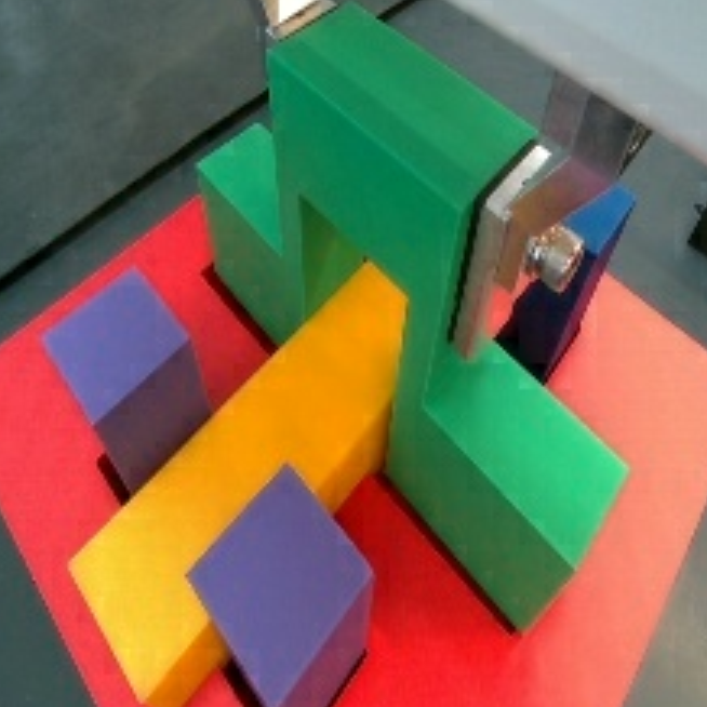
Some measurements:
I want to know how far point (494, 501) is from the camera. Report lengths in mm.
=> 139 mm
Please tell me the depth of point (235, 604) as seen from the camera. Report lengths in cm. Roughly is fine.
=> 11 cm
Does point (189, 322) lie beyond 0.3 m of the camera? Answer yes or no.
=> no
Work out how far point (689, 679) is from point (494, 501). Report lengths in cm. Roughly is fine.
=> 13 cm
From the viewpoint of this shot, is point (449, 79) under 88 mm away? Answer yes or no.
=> no
